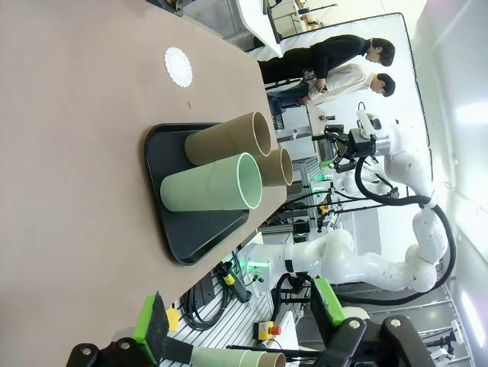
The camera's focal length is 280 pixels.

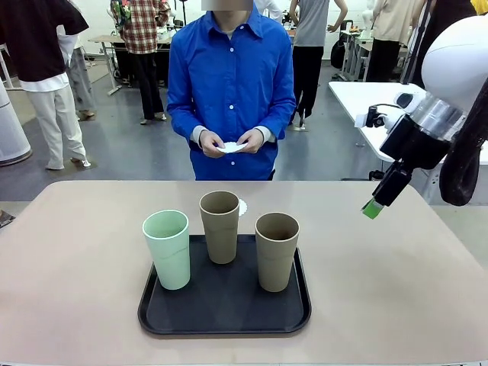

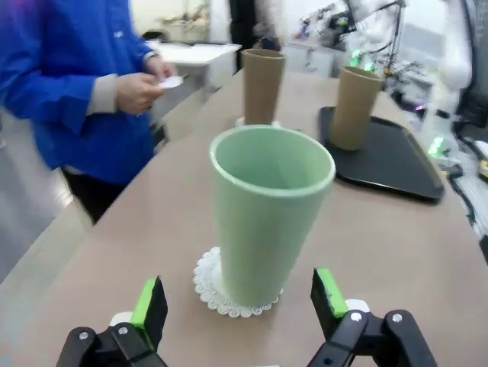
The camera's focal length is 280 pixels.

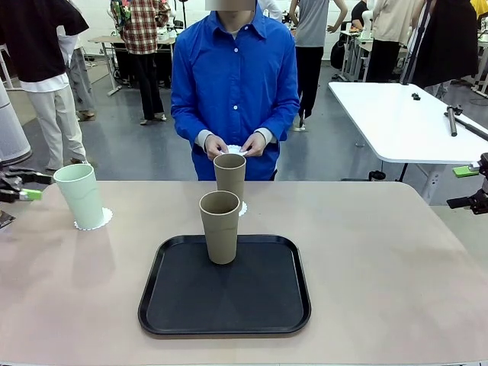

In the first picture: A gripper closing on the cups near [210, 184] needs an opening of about 73 mm.
